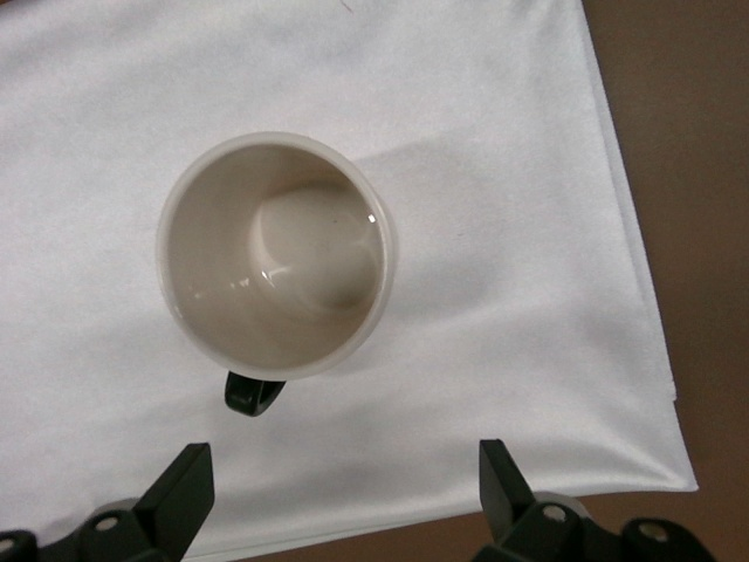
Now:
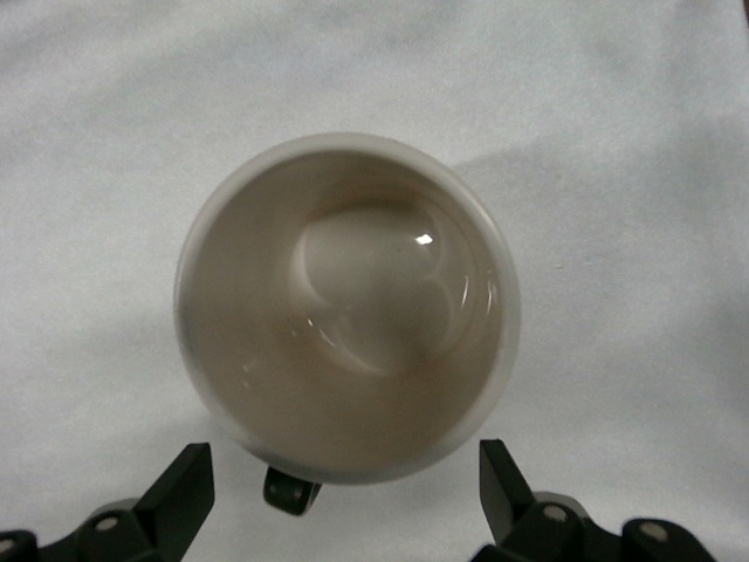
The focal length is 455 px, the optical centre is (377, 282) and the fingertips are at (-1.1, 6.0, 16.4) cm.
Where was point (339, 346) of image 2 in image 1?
[290, 298]
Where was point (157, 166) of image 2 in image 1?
[139, 155]
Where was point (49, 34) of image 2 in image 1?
[47, 44]
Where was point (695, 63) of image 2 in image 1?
[551, 77]
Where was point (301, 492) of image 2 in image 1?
[252, 396]
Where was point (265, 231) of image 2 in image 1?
[224, 208]
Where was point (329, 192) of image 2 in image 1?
[276, 176]
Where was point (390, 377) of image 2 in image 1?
[330, 322]
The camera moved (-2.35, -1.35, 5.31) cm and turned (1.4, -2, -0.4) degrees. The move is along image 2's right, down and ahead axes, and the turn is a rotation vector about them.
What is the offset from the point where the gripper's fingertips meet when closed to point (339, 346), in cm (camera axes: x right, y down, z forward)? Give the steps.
Match in image 1: (290, 298)
Lens distortion: small
Corrected for the turn = (290, 298) rotated by (-1.4, 2, 0.4) degrees = (306, 308)
Parallax in y = 308 − 346 = -38 px
Pixels from centre = 308 − 282 = 26 px
Depth = (focal length × move down − pixels from centre × move ahead) ÷ parallax = (455 × (-1.35) − 26 × 5.31) ÷ (-38) = (-614.25 − 138.06) ÷ (-38) = -752.31 ÷ (-38) = 19.8 cm
Right of the camera = (x − centre x) × depth ÷ focal length = (339 − 377) × 19.8 ÷ 455 = -1.7 cm
Down from the camera = (y − centre y) × depth ÷ focal length = (346 − 282) × 19.8 ÷ 455 = 2.8 cm
Offset = (right, down, depth) − fingertips = (-1.7, 2.8, 19.8) − (-1.1, 6.0, 16.4) = (-0.6, -3.2, 3.4) cm
Between the fingers? no
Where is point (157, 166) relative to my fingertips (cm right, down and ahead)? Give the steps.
Match in image 1: (139, 155)
Lens distortion: small
Corrected for the turn = (139, 155) rotated by (-1.4, 2, 0.4) degrees = (161, 167)
Parallax in x = 161 − 157 = 4 px, too small to triangulate
Depth by eye ≈ 21.5 cm
Right of the camera = (x − centre x) × depth ÷ focal length = (157 − 377) × 21.5 ÷ 455 = -10.4 cm
Down from the camera = (y − centre y) × depth ÷ focal length = (166 − 282) × 21.5 ÷ 455 = -5.5 cm
Offset = (right, down, depth) − fingertips = (-10.4, -5.5, 21.5) − (-1.1, 6.0, 16.4) = (-9.3, -11.5, 5.1) cm
Between the fingers? no
